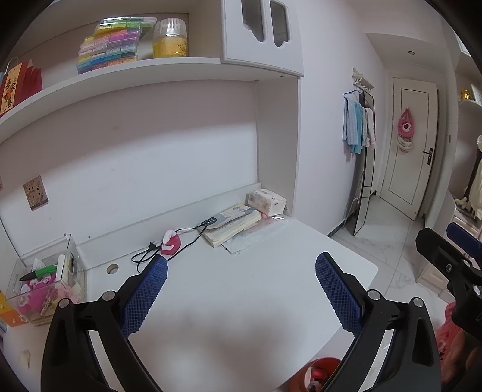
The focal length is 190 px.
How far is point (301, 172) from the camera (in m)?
1.02
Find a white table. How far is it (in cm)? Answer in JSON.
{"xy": [241, 301], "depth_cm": 41.4}
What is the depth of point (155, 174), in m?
0.55
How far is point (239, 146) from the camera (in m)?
0.70
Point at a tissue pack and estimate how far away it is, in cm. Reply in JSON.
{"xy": [267, 201], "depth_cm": 68.1}
